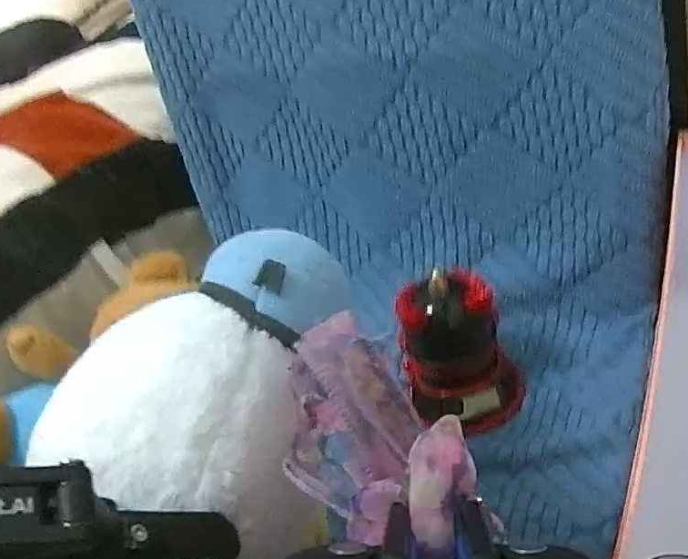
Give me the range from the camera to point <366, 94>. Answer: Maybe 42.2 centimetres.
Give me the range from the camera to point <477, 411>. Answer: Maybe 39.1 centimetres.
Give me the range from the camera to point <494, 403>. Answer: Maybe 38.9 centimetres.
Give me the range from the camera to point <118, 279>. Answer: Maybe 49.6 centimetres.
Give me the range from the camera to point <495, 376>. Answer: Maybe 39.0 centimetres.
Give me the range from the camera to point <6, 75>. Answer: Maybe 74.0 centimetres.
